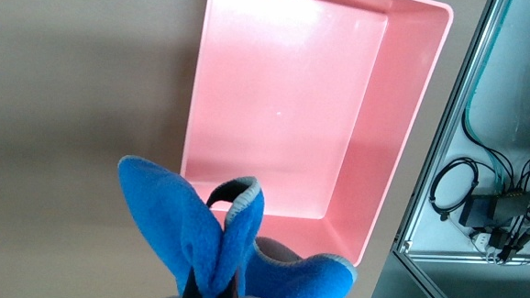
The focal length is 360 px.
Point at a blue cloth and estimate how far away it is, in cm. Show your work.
Pixel: (176, 222)
Edge pixels: (178, 289), (262, 194)
Apparent size = √((262 - 178)² + (289 - 194)²) = 127 px
Real size ≈ 5.6 cm
Depth = focal length · real size / apparent size = 360 · 5.6 / 127 = 15.9 cm
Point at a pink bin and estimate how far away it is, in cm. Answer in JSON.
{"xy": [316, 60], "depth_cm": 44.4}
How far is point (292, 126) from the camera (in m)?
0.472
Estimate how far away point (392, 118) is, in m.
0.413
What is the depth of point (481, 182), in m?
1.392
